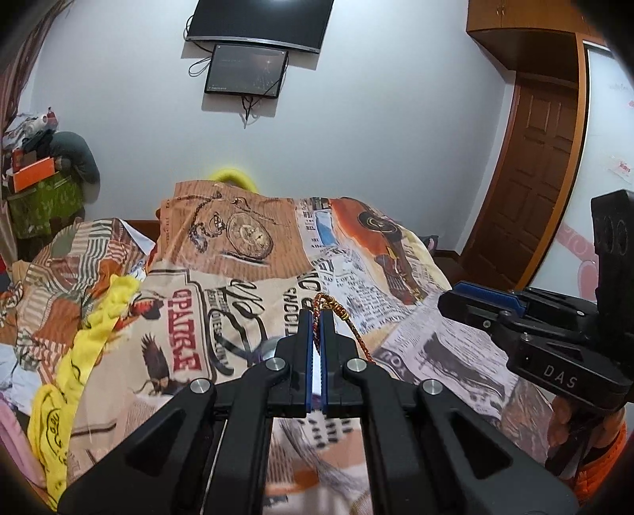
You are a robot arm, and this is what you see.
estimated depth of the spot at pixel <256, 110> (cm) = 113.3
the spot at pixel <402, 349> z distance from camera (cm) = 29.9
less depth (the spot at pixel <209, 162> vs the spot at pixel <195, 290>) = spot at pixel <195, 290>
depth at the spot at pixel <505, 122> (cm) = 143.8
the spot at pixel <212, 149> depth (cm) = 118.2
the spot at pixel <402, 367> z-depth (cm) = 27.6
